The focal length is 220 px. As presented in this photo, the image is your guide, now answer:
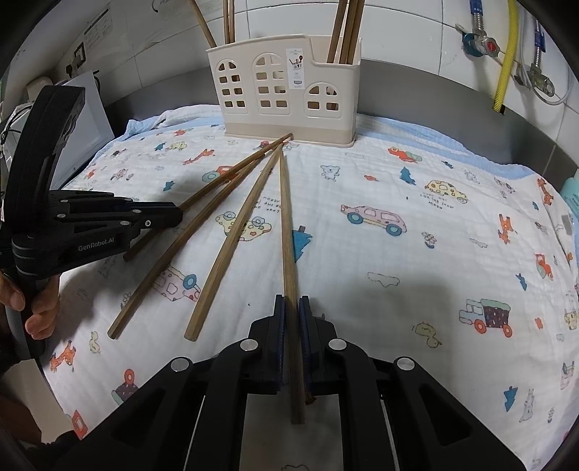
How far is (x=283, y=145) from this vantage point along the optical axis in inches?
10.08

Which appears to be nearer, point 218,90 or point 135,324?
point 135,324

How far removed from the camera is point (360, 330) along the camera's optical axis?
0.12 m

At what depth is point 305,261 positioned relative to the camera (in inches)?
5.87

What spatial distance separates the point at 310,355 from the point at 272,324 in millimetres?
26

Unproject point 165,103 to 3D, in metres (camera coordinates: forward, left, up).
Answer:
(0.379, 0.288, 0.334)

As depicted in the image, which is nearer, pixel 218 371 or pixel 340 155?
pixel 218 371

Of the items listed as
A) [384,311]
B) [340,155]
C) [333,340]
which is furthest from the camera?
[340,155]

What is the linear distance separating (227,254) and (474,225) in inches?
8.80

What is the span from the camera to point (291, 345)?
113mm

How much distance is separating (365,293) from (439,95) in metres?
0.35

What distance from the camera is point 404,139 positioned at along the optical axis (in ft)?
0.89

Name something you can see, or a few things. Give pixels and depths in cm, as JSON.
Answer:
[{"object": "steel backsplash", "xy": [452, 109], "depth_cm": 23.8}]

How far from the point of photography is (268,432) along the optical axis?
8.4cm

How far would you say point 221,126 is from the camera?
333 mm

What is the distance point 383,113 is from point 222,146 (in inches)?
10.44

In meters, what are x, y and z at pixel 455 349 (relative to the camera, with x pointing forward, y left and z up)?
(0.098, -0.103, -0.064)

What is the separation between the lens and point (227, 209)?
18.8 cm
